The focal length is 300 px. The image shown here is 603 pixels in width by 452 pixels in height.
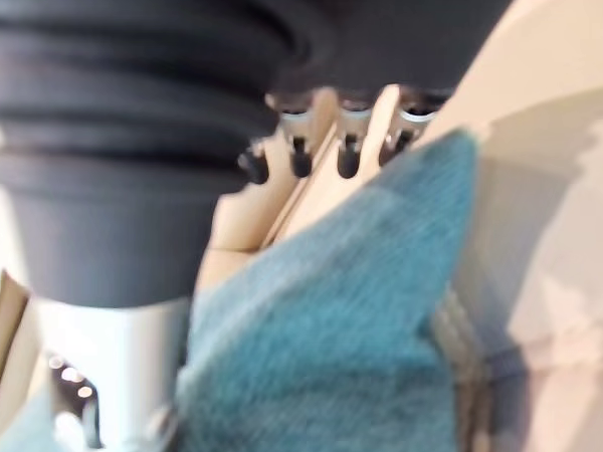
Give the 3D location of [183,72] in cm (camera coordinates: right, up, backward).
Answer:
(-1.8, 2.4, -4.8)

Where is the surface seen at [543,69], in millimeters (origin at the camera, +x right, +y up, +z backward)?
(81, 52, -104)

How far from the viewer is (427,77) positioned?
0.081 metres

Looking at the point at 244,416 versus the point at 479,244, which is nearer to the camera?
the point at 244,416

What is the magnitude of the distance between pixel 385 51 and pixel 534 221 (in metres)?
0.071

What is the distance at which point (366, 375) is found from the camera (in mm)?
91

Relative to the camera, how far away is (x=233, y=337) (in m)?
0.091

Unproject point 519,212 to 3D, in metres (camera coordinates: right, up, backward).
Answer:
(0.072, 0.004, -0.101)

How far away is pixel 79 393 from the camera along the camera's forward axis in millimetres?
62

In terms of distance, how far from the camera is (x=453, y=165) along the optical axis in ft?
0.342

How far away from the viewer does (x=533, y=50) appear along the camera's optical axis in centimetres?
10.9

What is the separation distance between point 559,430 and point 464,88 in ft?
0.409

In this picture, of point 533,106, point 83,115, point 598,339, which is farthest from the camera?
point 533,106

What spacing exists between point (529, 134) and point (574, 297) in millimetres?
55

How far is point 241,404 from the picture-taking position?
0.272ft

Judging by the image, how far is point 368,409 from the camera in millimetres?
87

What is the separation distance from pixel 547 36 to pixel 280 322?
0.131 m

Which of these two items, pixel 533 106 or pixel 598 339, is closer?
pixel 598 339

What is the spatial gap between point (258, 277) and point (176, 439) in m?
0.054

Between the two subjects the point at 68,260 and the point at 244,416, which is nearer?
the point at 68,260

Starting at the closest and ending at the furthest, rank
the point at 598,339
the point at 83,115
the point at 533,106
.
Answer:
the point at 83,115
the point at 598,339
the point at 533,106

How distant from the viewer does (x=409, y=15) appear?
0.201ft

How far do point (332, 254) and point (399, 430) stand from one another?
55 mm
